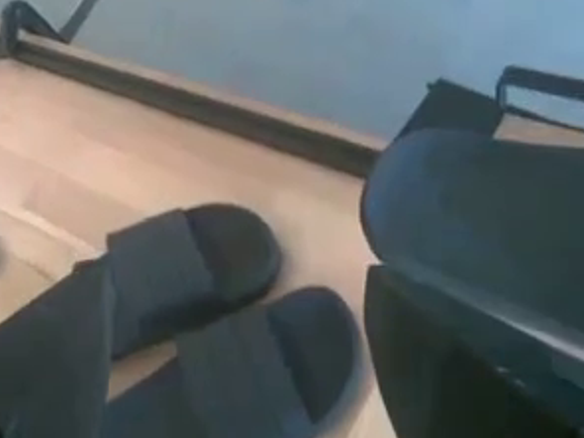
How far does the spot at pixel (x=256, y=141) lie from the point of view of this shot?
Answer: 56.7 centimetres from the camera.
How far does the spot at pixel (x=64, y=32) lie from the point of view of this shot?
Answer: 202.9 centimetres from the camera.
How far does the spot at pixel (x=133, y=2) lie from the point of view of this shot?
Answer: 197.4 centimetres from the camera.
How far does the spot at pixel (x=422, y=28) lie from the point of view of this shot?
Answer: 160.7 centimetres from the camera.
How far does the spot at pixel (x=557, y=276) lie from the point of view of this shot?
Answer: 28.4 centimetres from the camera.
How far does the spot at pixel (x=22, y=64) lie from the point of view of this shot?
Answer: 71.1 centimetres from the camera.
